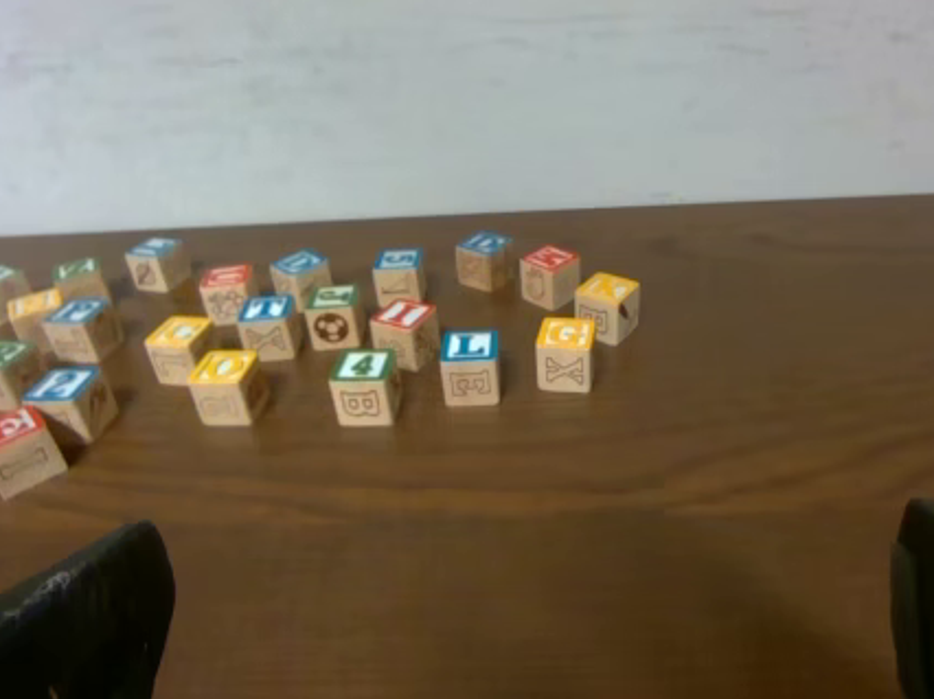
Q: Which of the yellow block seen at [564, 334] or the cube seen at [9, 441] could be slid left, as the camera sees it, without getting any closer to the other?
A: the cube
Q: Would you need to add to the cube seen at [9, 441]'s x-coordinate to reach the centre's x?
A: yes
